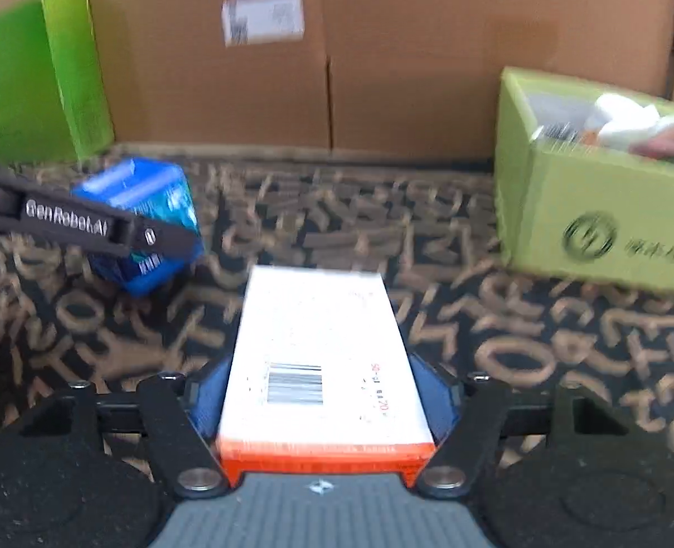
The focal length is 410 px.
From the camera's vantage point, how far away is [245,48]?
0.368 m

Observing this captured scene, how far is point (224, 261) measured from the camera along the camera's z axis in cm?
25.7

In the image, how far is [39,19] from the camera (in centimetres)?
30.1

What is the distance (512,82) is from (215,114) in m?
0.310

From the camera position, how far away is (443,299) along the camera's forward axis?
22.6 centimetres

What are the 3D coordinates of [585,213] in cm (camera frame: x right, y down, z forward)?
(15.7, -3.6, 22.6)

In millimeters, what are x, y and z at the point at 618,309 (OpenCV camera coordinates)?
(174, 23, 212)

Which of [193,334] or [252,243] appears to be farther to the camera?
[252,243]

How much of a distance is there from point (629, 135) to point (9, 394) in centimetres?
42.4

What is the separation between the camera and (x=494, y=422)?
75 mm

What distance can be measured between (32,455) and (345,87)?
39.4cm

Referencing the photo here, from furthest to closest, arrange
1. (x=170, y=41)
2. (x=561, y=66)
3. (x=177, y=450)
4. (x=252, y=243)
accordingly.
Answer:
(x=170, y=41) > (x=561, y=66) > (x=252, y=243) > (x=177, y=450)

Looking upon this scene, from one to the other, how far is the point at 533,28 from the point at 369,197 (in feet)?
0.739

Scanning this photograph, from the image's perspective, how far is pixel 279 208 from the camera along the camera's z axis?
1.008 ft

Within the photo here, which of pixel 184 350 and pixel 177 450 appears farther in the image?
pixel 184 350

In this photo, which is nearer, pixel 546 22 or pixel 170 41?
pixel 546 22

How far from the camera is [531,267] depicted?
0.247 meters

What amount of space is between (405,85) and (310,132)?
0.112 metres

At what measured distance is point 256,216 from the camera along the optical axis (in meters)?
0.298

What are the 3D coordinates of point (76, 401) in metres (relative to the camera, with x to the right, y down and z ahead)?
(-0.057, 0.029, 0.075)

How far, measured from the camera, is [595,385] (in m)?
0.173

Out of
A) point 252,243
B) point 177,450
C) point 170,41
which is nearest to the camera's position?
point 177,450

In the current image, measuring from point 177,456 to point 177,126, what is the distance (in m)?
0.461
